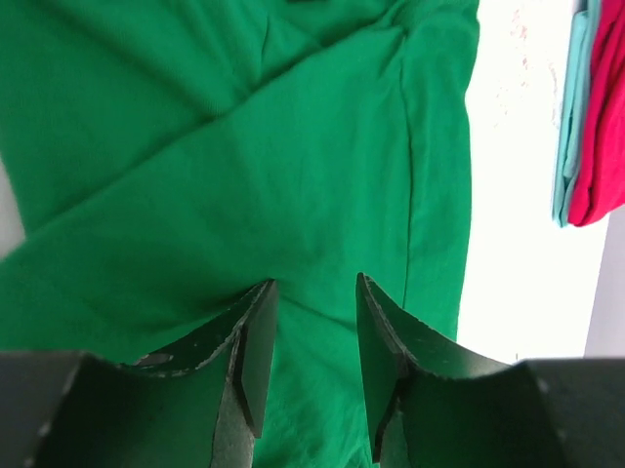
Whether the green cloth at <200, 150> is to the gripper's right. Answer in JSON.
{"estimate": false}
